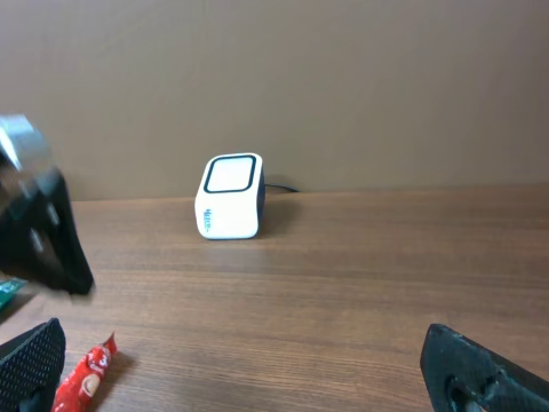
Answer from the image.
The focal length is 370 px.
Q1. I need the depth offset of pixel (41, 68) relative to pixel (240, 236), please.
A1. Around 107 mm, I think.

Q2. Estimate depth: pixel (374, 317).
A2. Around 362 mm.

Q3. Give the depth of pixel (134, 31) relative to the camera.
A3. Roughly 575 mm from the viewpoint.

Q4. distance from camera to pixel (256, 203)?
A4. That's 507 mm.

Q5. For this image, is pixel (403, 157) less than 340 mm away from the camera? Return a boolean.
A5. False

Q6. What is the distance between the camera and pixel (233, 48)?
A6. Roughly 564 mm from the viewpoint.

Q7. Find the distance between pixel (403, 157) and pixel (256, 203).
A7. Close to 253 mm.

